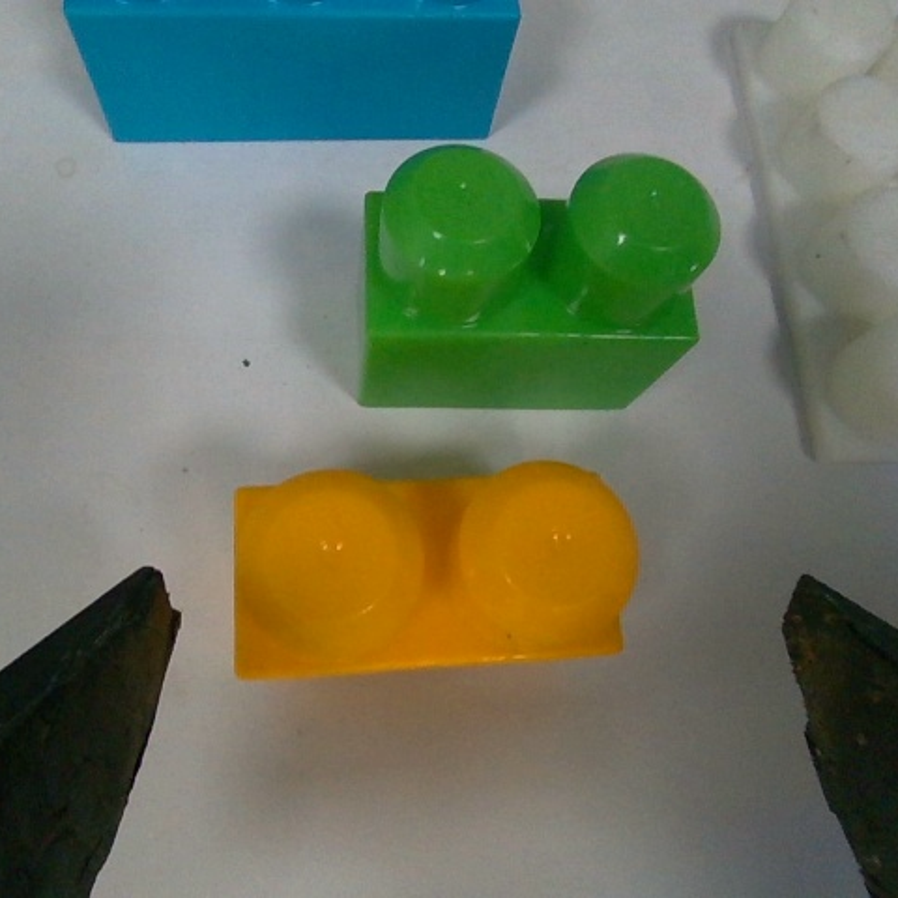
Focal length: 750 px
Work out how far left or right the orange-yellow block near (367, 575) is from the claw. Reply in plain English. The horizontal offset in the image from the tool tip to the orange-yellow block near (367, 575) is 1.5 cm left.
